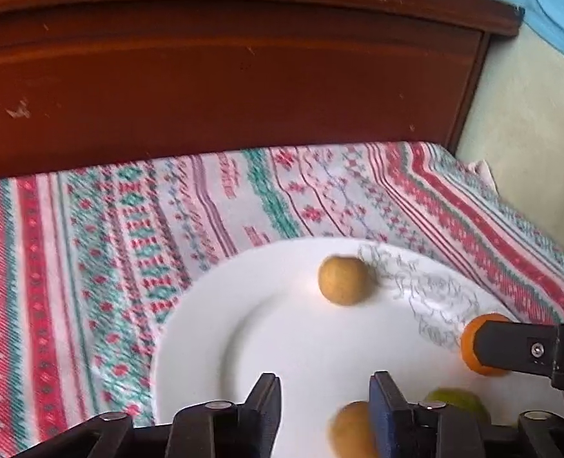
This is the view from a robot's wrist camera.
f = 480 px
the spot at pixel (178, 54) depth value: 29.4 centimeters
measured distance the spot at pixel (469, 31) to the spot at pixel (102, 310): 35.5 centimeters
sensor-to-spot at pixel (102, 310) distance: 23.8 centimeters
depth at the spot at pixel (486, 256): 32.2 centimeters
